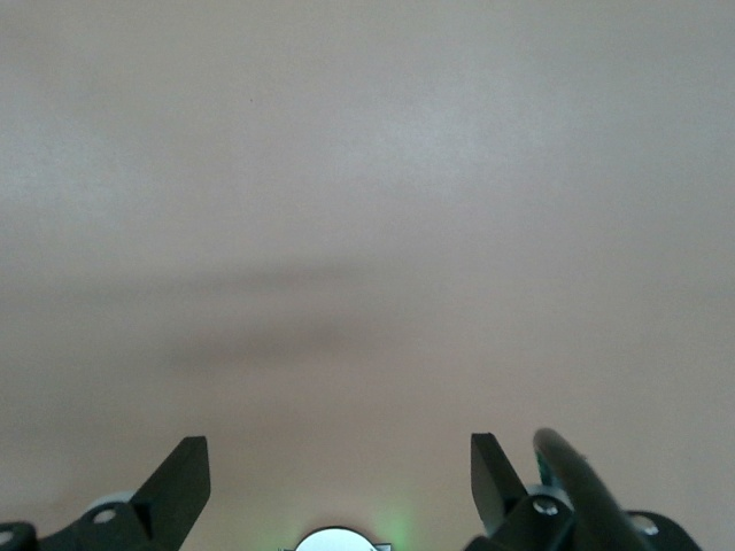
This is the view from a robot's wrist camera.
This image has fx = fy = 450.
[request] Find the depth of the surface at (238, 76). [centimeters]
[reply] roughly 59.6 cm
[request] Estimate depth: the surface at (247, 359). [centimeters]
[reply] roughly 67.5 cm
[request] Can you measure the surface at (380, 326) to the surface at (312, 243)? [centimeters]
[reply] roughly 15.8 cm
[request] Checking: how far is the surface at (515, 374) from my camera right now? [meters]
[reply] roughly 0.682 m
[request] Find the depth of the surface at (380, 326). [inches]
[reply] roughly 26.2 in
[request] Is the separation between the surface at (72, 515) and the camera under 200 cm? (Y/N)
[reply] Y
